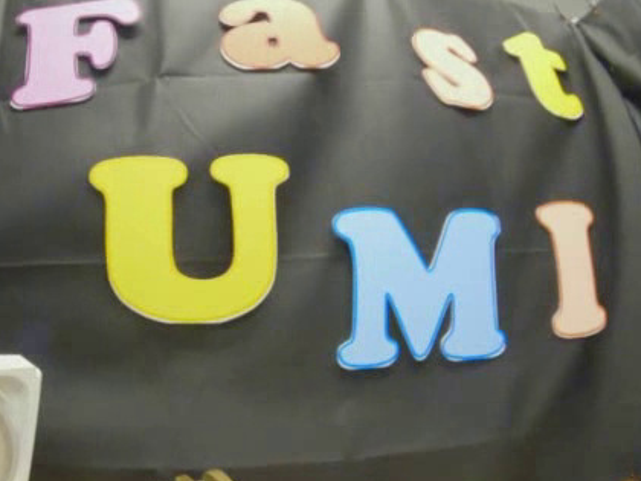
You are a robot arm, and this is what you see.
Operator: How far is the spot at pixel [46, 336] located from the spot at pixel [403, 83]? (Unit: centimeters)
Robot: roughly 91.8 centimetres
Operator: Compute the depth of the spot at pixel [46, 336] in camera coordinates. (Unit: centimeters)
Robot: roughly 72.0 centimetres
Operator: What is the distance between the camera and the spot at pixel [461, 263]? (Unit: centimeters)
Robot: roughly 91.4 centimetres
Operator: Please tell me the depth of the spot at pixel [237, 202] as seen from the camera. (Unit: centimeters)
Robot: roughly 85.1 centimetres
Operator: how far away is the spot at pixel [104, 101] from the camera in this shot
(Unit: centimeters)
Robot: roughly 87.9 centimetres
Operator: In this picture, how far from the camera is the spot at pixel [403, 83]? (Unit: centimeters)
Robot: roughly 100.1 centimetres
